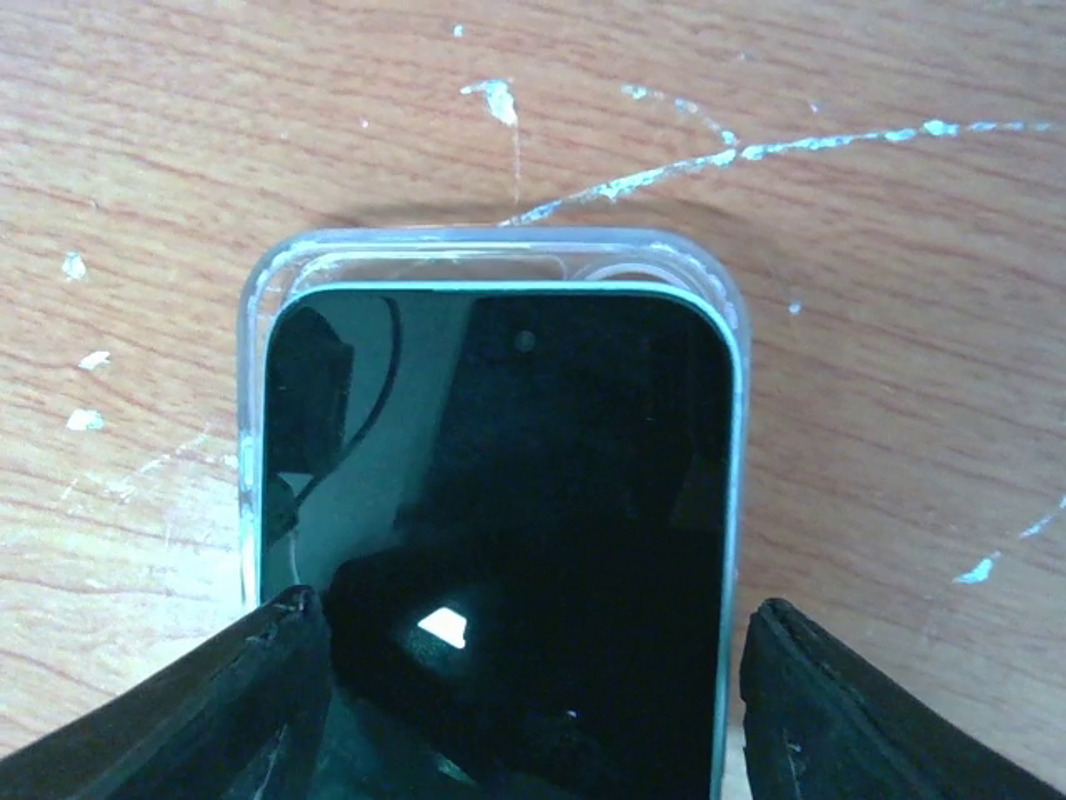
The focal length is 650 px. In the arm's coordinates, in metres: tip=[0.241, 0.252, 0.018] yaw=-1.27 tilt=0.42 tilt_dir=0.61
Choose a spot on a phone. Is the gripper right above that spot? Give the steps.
Phone: at (502, 490)
Where the gripper would land: (542, 618)
Offset right in the picture ≈ -0.004 m
Offset up in the picture ≈ 0.020 m
Picture right, in the arm's axes = (cos(yaw), sin(yaw)) = (cos(-1.27), sin(-1.27)) = (0.296, -0.955)
Picture up, in the arm's axes = (-sin(yaw), cos(yaw)) = (0.955, 0.296)
Move = offset right · picture right + offset up · picture up = -0.004 · (0.296, -0.955) + 0.020 · (0.955, 0.296) = (0.018, 0.010) m
Goal = tip + move = (0.241, 0.252) + (0.018, 0.010) = (0.259, 0.262) m
Distance to move = √(0.018² + 0.010²) = 0.021 m
Lined up (within 0.02 m)? 0.021 ≥ 0.02, so no
